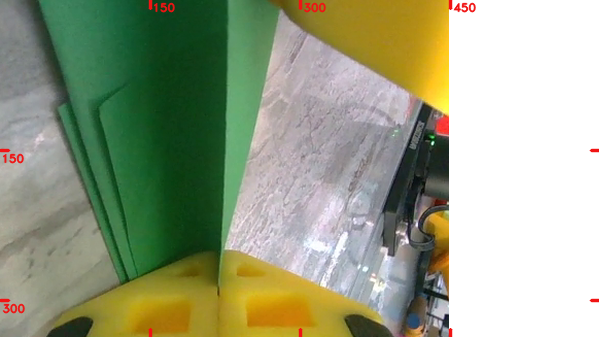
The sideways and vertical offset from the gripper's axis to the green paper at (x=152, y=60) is 1.0 cm to the left and 5.3 cm up.
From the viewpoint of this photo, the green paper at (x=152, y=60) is 6.5 cm away.
